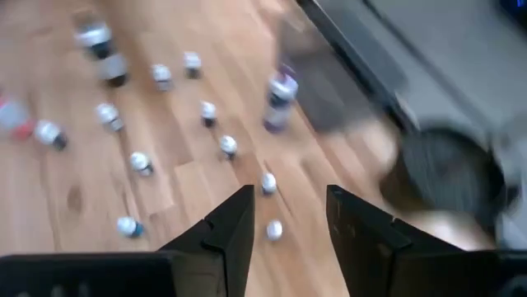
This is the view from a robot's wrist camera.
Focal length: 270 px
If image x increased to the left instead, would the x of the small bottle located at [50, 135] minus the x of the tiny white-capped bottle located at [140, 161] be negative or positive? Positive.
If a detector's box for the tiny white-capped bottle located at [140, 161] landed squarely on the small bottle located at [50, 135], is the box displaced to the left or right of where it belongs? Left.
